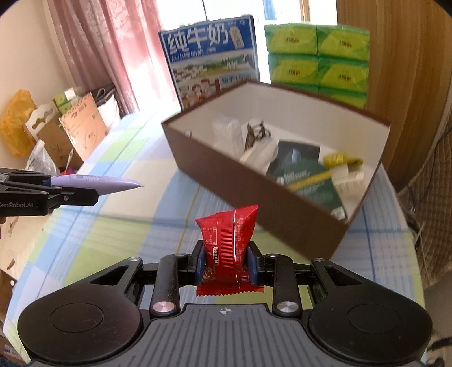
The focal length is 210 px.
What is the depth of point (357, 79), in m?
0.385
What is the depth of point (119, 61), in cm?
118.4
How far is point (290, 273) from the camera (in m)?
0.076
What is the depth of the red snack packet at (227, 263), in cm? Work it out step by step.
Actual size ≈ 5.0 cm
Opposite edges: (224, 212), (230, 294)
Size in pixels = √((230 - 224)² + (294 - 212)²) = 82 px
Distance = focal length · actual size / size in pixels = 210 · 5.0 / 82 = 12.8 cm
